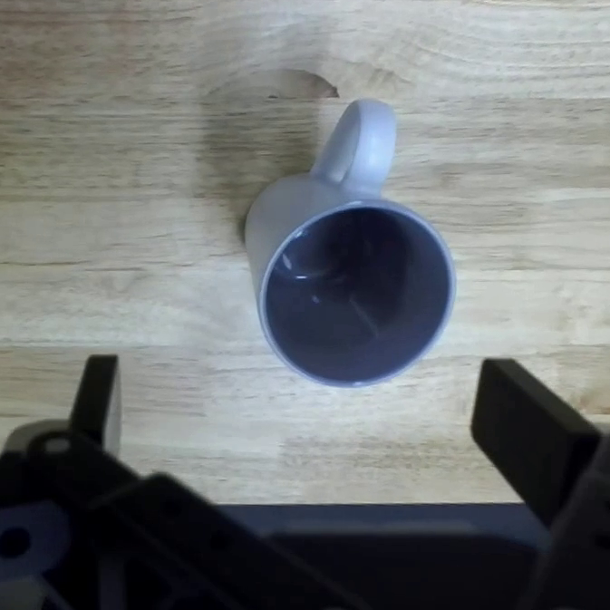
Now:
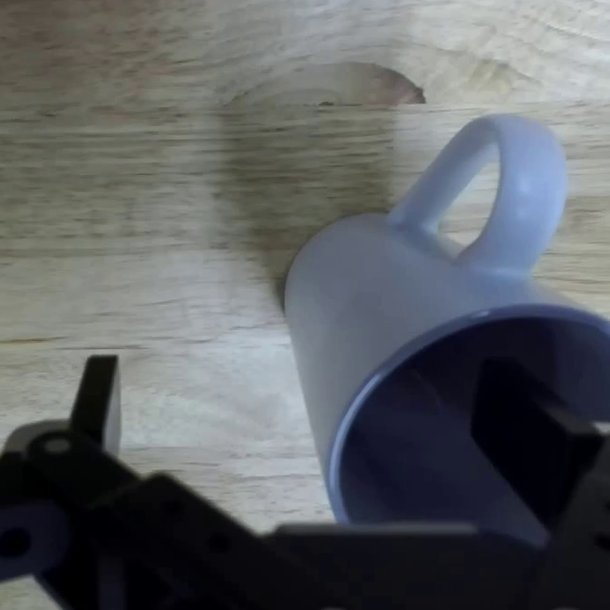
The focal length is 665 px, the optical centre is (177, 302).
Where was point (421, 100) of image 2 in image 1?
[335, 95]
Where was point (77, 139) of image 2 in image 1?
[102, 118]
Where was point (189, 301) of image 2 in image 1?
[178, 235]
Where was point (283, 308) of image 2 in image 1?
[243, 241]
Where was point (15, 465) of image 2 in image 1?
on the gripper
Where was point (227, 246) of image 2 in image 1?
[204, 196]
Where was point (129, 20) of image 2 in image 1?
[139, 38]
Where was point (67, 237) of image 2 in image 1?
[93, 187]
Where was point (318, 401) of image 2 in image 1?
[256, 270]
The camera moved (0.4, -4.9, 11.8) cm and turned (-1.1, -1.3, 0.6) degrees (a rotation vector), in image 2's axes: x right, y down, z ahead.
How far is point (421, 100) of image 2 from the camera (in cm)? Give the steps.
Same point in image 1: (335, 95)
Lens distortion: small
Without the rotation = (335, 95) rotated by (1.1, 1.3, -0.6) degrees = (350, 78)
Shift in x = 350 − 421 = -71 px
Pixels from centre = 350 − 177 = 173 px
Depth = (focal length × move right − pixels from centre × move ahead) ÷ shift = (665 × 0.4 − 173 × 11.8) ÷ (-71) = (266 − 2041.4) ÷ (-71) = -1775.4 ÷ (-71) = 25.0 cm
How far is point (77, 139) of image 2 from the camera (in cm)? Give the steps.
Same point in image 1: (102, 118)
Lens distortion: small
Without the rotation = (102, 118) rotated by (1.1, 1.3, -0.6) degrees = (115, 105)
Shift in x = 115 − 77 = 38 px
Pixels from centre = 115 − 177 = -62 px
Depth = (focal length × move right − pixels from centre × move ahead) ÷ shift = (665 × 0.4 − (-62) × 11.8) ÷ 38 = (266 − (-731.6)) ÷ 38 = 997.6 ÷ 38 = 26.3 cm
